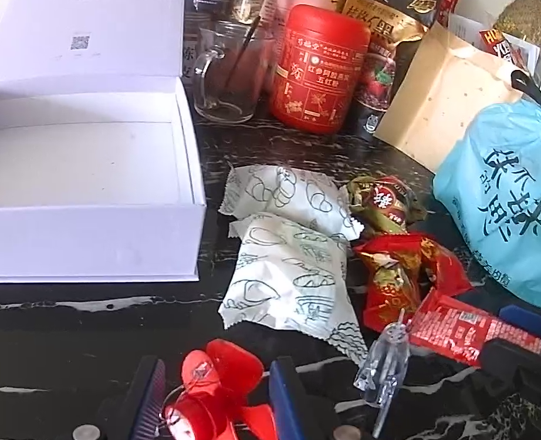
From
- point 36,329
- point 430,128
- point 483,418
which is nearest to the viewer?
point 36,329

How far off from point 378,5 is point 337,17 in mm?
121

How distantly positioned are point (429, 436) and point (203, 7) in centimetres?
47.1

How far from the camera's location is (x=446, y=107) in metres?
0.43

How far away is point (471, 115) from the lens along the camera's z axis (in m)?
0.40

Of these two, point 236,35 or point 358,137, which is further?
point 358,137

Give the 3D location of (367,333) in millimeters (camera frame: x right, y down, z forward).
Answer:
(66, 72, 224)

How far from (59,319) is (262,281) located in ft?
0.39

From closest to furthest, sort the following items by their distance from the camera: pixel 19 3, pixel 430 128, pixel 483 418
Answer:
pixel 483 418
pixel 19 3
pixel 430 128

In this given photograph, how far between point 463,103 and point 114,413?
49.1cm

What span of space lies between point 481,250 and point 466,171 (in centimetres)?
7.8

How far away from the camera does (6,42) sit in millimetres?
284

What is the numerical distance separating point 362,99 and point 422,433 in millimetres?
402

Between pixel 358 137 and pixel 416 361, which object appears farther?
pixel 358 137

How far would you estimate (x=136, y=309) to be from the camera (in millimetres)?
193

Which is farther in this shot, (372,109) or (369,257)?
(372,109)

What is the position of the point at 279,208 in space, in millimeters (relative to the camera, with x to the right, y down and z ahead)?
(6, -8, 248)

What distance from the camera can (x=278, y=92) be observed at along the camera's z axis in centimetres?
43.0

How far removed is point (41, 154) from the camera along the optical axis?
0.28 meters

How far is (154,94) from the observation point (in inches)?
13.60

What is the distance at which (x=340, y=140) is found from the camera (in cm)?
45.1

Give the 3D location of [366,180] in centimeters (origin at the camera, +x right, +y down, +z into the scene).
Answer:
(8.5, -3.6, 31.2)

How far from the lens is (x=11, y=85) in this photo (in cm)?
28.2
